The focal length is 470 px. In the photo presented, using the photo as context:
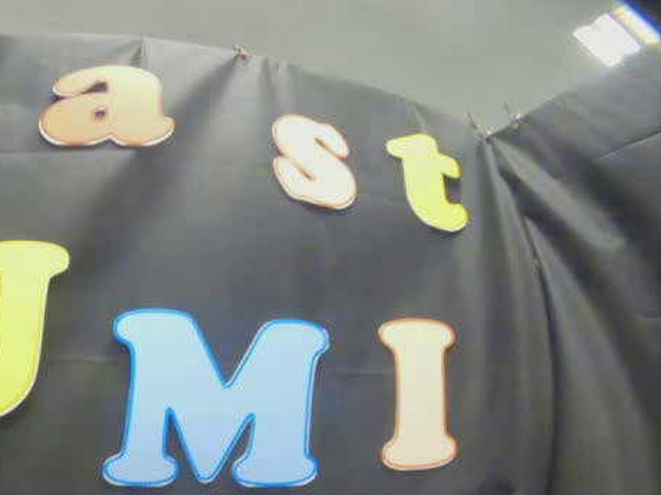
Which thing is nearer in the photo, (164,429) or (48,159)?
(164,429)

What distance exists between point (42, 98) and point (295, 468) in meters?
0.966

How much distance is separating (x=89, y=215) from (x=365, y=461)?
0.705 meters

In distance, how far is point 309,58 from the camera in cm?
217.8

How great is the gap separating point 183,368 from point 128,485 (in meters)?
0.234

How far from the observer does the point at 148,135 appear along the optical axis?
853mm

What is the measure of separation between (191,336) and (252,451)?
0.240 m

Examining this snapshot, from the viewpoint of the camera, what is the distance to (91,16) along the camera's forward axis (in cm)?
188.8

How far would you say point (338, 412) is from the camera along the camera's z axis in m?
0.782

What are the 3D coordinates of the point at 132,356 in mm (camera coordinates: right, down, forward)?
(-299, 189, 633)

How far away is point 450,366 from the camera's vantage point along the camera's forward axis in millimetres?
949

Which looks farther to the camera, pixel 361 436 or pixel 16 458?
pixel 361 436

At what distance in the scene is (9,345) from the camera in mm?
540

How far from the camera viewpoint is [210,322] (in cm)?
73.0

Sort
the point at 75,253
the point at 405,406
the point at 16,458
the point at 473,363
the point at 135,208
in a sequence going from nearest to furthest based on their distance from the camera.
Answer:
the point at 16,458
the point at 75,253
the point at 135,208
the point at 405,406
the point at 473,363

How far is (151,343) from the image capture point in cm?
65.4

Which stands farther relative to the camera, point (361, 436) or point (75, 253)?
point (361, 436)

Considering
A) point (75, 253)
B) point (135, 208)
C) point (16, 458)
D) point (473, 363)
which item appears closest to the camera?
point (16, 458)

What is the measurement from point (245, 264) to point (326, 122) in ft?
1.679

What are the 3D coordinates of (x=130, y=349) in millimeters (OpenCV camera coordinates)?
(-309, 179, 644)

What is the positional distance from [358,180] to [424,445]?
2.077 ft

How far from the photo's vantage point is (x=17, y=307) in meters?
0.571

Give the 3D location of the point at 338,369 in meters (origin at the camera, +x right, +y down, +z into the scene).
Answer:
(0.021, 0.242, 0.814)
